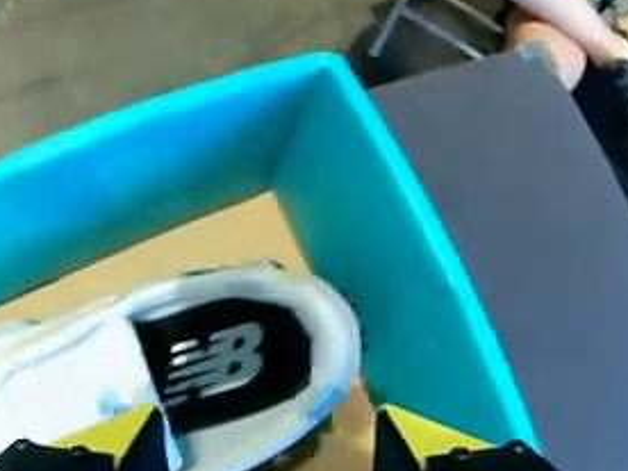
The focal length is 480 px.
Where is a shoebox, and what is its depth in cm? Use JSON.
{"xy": [290, 135], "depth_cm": 22.8}
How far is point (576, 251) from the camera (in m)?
0.344
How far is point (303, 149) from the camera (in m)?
0.228
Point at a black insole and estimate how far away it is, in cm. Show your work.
Pixel: (228, 358)
Opposite edges: (213, 300), (245, 414)
Span in pixels = sqrt((245 - 213)**2 + (414 - 300)**2) = 118 px
True span ~ 4.5 cm
Depth = focal length * true span / span in pixels = 480 * 4.5 / 118 = 18.3 cm
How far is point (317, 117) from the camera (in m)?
0.201
